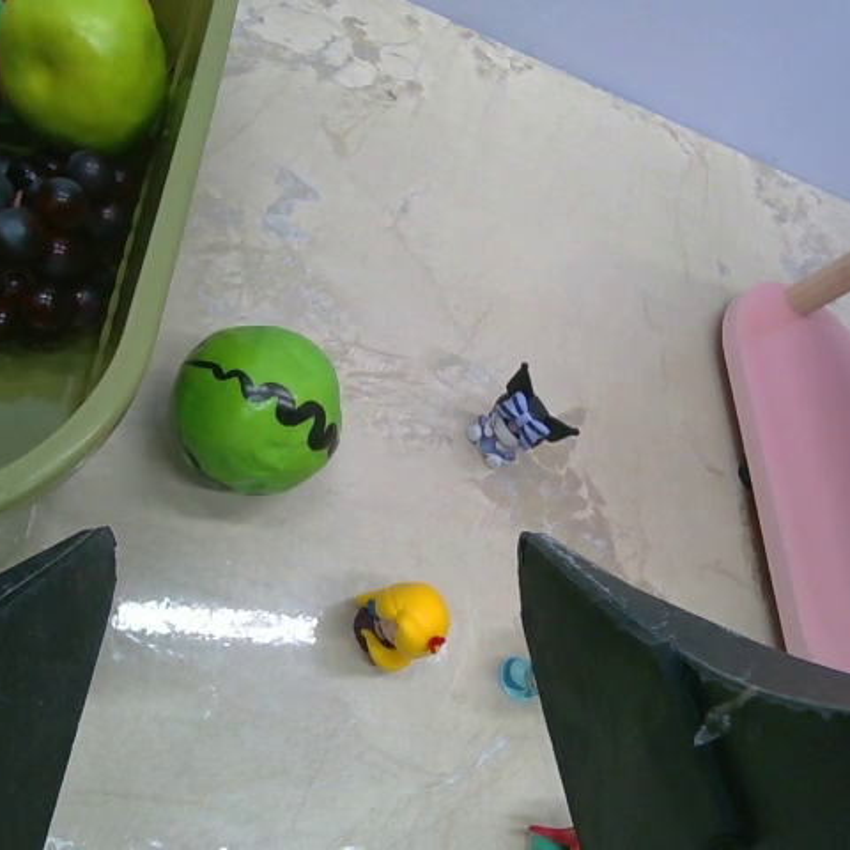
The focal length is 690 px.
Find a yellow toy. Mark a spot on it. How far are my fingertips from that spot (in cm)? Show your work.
Where the fingertips would meet: pixel (313, 545), depth ≈ 14.8 cm
Yellow toy: pixel (401, 624), depth ≈ 31.1 cm
Forward = object depth - fingertip depth = 31.1 - 14.8 = 16.3 cm
Right of the fingertips ≈ 3.0 cm
Down from the fingertips ≈ 6.3 cm
Total distance = sqrt(forward^2 + right^2 + down^2) = sqrt(16.3^2 + 3.0^2 + 6.3^2) = 17.7 cm
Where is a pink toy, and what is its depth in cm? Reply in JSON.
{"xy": [826, 459], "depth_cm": 53.3}
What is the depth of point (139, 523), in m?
0.333
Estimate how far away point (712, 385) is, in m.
0.557
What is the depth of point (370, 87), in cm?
52.5
